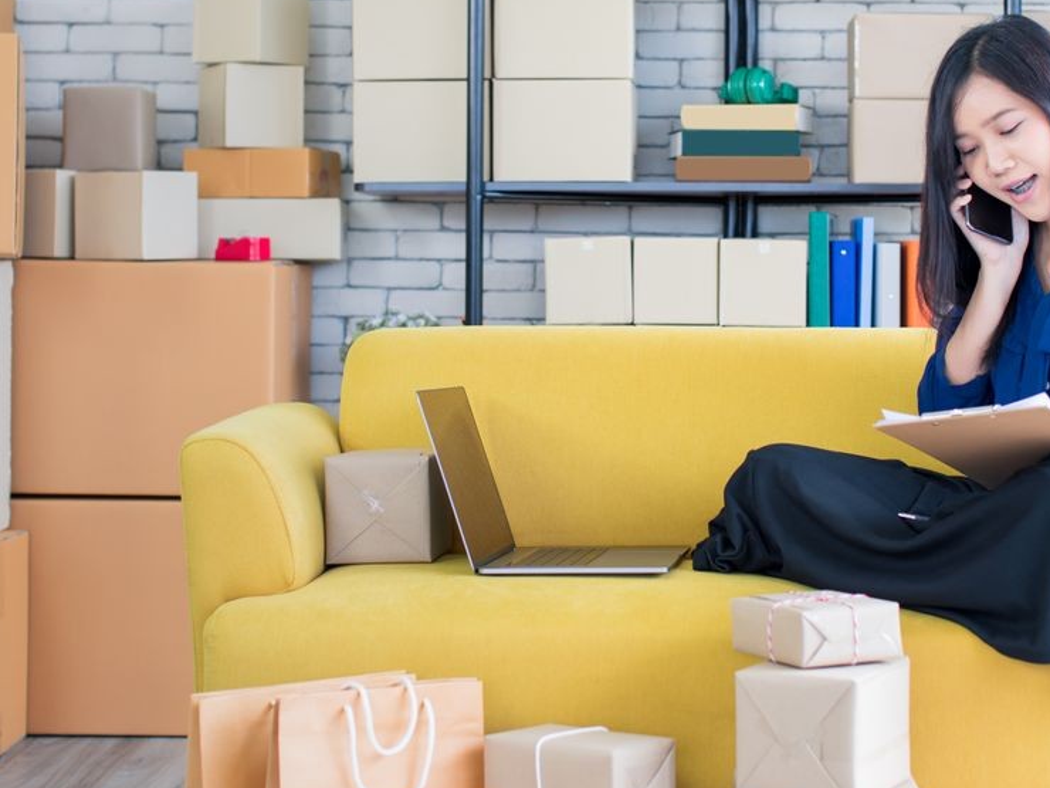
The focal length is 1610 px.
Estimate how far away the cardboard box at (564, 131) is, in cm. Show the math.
Edges: (491, 130), (636, 130)
Real span ≈ 34.0 cm
Span in pixels = 636 - 491 = 145 px
Depth = focal length · real span / span in pixels = 1610 · 34.0 / 145 = 377.5 cm
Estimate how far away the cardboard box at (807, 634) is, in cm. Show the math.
Edges: (731, 634), (901, 625)
Real span ≈ 20.8 cm
Span in pixels = √((901 - 731)² + (634 - 625)²) = 170 px
Depth = focal length · real span / span in pixels = 1610 · 20.8 / 170 = 197.0 cm
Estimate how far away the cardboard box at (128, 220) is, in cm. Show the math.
Edges: (73, 216), (199, 216)
Real span ≈ 27.4 cm
Span in pixels = 199 - 73 = 126 px
Depth = focal length · real span / span in pixels = 1610 · 27.4 / 126 = 350.1 cm
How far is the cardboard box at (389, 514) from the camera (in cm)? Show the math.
Edges: (323, 507), (450, 507)
Real span ≈ 20.3 cm
Span in pixels = 450 - 323 = 127 px
Depth = focal length · real span / span in pixels = 1610 · 20.3 / 127 = 257.3 cm
